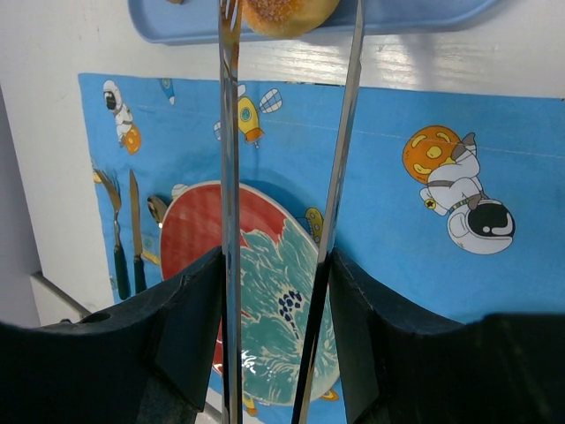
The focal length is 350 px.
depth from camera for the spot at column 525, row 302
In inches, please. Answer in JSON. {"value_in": 8.0}
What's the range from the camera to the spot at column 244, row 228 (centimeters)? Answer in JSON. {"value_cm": 30.4}
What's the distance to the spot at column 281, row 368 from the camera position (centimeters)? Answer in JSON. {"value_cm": 32.4}
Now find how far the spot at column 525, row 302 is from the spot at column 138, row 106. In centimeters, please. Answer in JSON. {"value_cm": 37.4}
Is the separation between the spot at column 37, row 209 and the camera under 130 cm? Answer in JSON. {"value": true}
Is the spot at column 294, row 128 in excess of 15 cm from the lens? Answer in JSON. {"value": true}
